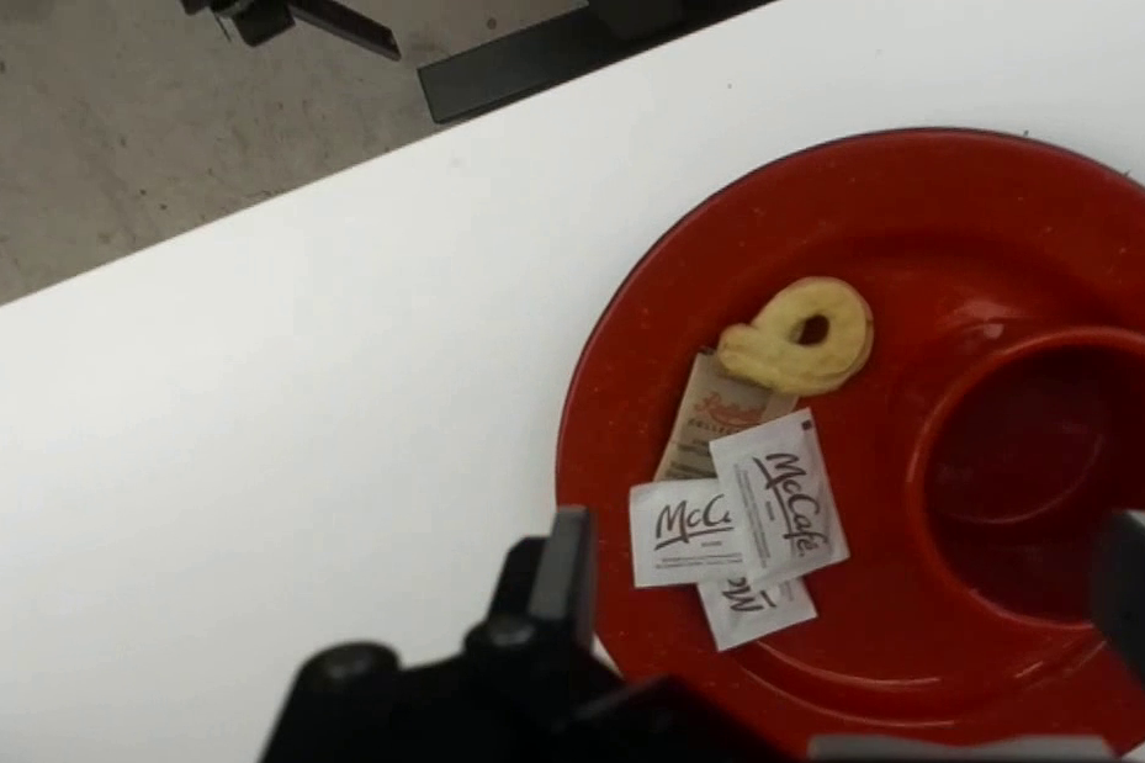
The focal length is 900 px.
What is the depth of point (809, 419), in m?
0.34
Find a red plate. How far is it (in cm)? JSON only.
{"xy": [1070, 392], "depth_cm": 31.6}
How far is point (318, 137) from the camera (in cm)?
129.6
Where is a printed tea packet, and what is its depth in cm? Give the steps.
Location: (769, 464)
Endpoints: (758, 426), (798, 575)
Apparent span = √((798 − 758)² + (575 − 426)²) = 154 px
Actual span ≈ 6.0 cm
Depth = focal length × actual span ÷ apparent span = 900 × 6.0 ÷ 154 = 35.1 cm
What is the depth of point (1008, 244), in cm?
30.7
